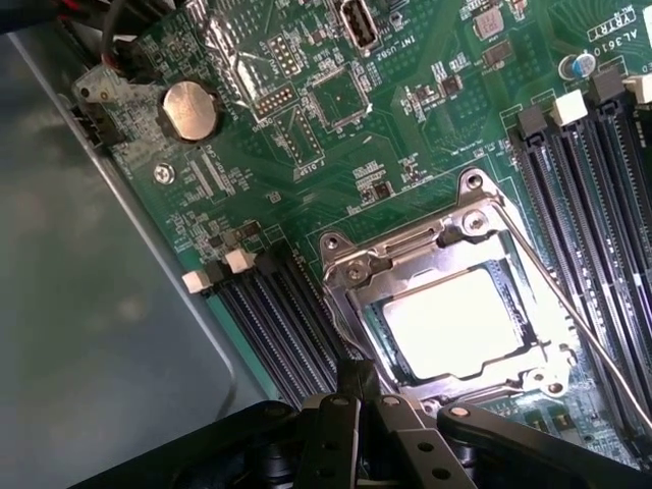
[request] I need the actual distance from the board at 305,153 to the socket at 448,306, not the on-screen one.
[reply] Straight line: 7.7 centimetres.
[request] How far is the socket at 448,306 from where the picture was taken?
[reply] The camera is 15.0 centimetres from the socket at 448,306.
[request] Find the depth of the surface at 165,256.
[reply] The surface at 165,256 sits about 16.5 centimetres away.
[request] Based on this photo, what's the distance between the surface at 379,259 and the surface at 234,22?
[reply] Close to 9.6 centimetres.
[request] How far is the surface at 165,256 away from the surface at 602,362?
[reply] About 17.9 centimetres, straight-line.
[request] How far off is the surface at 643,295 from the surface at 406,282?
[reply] I'd say 8.4 centimetres.
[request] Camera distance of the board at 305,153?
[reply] Looks like 14.5 centimetres.
